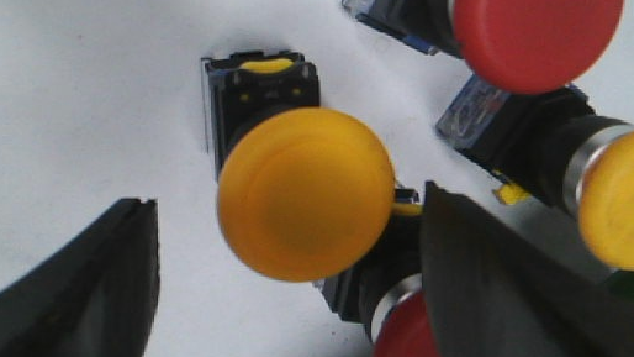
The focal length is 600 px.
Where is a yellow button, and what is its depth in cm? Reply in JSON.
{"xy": [306, 194], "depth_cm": 12.6}
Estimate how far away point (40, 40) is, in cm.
17.7
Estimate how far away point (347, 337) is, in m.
0.233
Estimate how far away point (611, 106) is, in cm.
23.3
